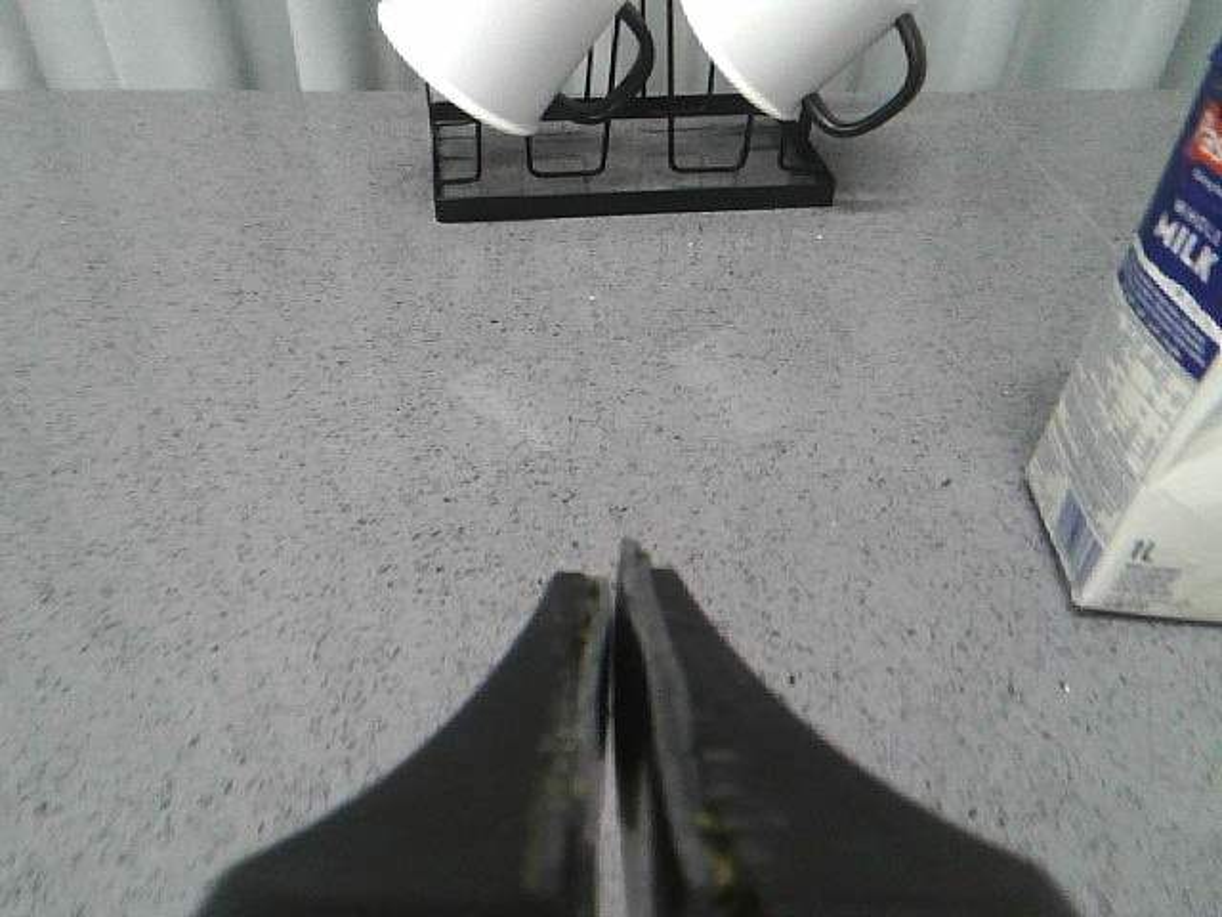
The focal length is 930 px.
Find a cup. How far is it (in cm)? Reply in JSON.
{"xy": [499, 58], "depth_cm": 42.5}
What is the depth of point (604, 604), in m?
0.110
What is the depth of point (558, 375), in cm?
40.9
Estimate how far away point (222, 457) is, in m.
0.366
